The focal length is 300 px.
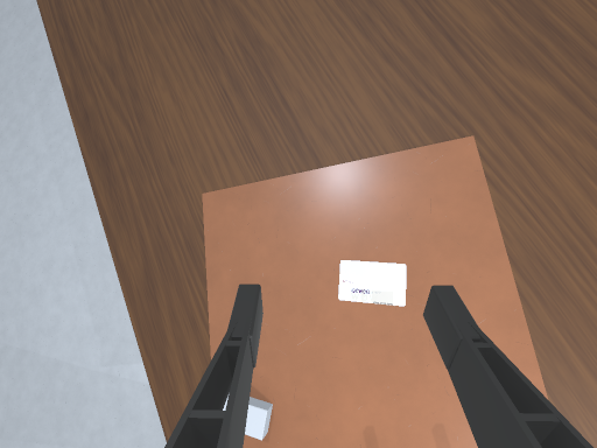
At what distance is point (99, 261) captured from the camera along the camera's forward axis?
136.0 centimetres

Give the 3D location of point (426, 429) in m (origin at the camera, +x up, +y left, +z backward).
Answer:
(-0.241, -0.150, -0.352)

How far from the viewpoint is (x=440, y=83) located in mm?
429

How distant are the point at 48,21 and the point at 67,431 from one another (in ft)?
4.839

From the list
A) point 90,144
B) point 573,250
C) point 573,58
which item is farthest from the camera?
point 90,144

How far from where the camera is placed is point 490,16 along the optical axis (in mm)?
431

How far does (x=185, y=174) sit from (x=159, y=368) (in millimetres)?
304

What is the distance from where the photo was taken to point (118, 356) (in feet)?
4.086

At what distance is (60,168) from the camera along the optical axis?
1.531 m

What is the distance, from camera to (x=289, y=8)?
20.42 inches

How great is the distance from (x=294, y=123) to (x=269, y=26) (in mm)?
195

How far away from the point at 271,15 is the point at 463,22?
1.017ft

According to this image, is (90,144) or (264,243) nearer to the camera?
(264,243)

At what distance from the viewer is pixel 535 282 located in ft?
1.165

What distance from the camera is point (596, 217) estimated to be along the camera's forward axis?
0.353 m

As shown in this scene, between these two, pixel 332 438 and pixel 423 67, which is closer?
pixel 332 438

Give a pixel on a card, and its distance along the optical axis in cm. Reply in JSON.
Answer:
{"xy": [372, 282], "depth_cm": 39.7}

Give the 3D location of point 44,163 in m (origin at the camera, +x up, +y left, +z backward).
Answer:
(0.313, 1.322, -1.564)
